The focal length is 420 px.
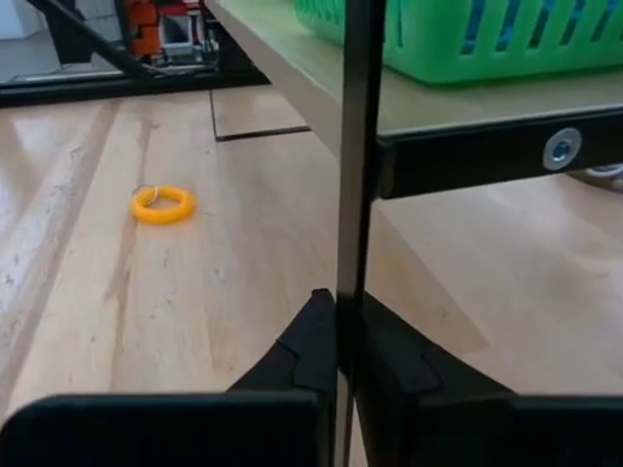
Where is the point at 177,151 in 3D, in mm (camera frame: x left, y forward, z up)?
(141, 432, 86)

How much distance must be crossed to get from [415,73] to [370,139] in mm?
40

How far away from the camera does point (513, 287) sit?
0.828 ft

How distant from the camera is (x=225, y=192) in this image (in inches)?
14.00

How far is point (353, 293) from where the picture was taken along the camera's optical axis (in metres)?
0.083

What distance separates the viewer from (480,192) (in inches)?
13.78

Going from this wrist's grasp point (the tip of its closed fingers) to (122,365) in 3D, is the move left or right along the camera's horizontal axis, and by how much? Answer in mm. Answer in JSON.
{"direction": "left", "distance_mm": 102}

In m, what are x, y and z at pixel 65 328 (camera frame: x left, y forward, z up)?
(0.137, 0.226, -0.053)

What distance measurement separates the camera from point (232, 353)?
8.36 inches

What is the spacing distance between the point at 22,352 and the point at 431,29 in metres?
0.240

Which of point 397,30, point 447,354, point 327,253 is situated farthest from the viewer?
point 327,253

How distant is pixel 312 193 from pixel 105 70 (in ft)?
1.593

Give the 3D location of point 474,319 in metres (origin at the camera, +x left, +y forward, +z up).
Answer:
(-0.089, 0.230, -0.047)

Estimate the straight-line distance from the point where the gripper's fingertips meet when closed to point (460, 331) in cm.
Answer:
13.9

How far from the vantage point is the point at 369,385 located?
7.8cm

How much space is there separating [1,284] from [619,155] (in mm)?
315

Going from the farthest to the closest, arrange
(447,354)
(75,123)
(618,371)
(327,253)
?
(75,123) > (327,253) > (618,371) > (447,354)

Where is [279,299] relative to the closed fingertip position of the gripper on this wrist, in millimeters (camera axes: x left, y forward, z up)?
(26, 136, -20)

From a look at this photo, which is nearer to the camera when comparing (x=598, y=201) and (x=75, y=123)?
(x=598, y=201)

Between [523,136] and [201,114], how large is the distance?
0.501 meters

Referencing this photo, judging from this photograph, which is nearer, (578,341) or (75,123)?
(578,341)

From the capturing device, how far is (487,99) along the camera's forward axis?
0.090 metres

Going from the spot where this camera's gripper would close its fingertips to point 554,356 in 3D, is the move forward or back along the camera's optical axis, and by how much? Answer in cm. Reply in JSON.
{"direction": "forward", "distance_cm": 10.0}

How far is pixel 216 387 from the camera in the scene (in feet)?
0.641

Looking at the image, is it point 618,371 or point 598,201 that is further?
point 598,201

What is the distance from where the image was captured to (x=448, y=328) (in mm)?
225

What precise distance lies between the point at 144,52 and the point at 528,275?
2.386m
